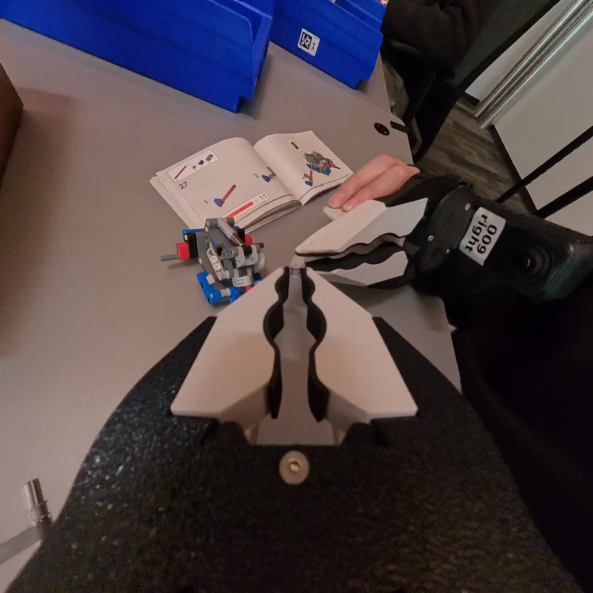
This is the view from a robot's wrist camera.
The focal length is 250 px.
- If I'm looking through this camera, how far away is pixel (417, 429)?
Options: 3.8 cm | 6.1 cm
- 6.1 cm
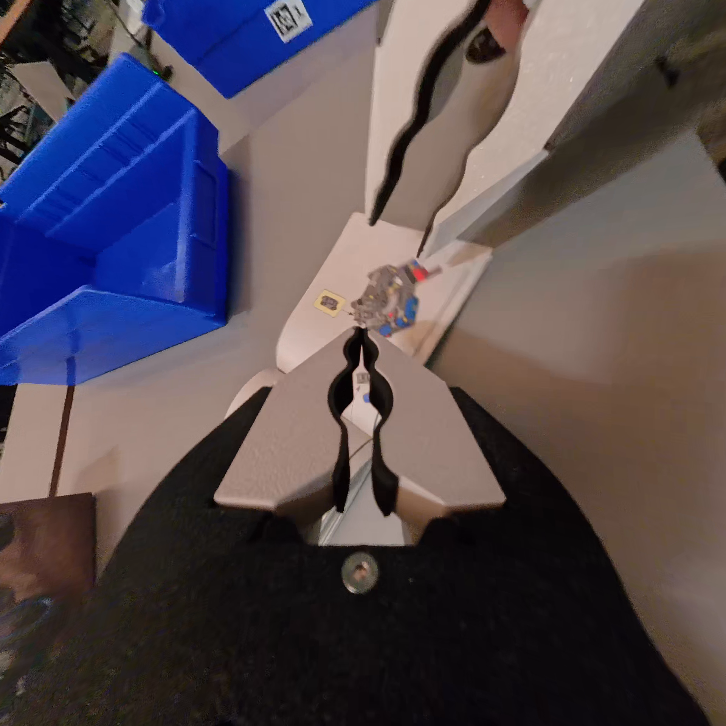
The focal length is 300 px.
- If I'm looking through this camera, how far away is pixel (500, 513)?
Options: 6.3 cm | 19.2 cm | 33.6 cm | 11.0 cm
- 6.3 cm
